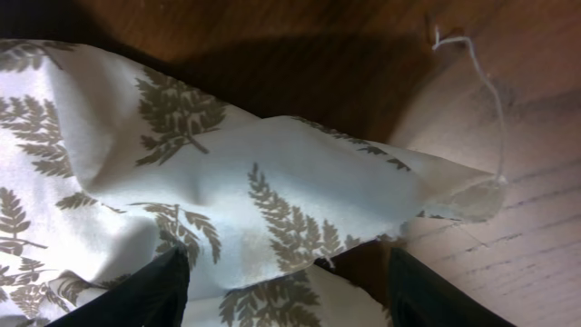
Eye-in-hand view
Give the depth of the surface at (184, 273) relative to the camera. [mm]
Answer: Roughly 92 millimeters from the viewpoint.
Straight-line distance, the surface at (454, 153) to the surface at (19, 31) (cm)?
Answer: 22.3 centimeters
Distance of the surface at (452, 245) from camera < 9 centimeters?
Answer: nope
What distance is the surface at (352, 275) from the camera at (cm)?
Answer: The depth is 18.3 centimeters.
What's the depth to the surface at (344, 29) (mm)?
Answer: About 118 millimeters from the camera.
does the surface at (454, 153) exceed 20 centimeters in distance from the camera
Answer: nope
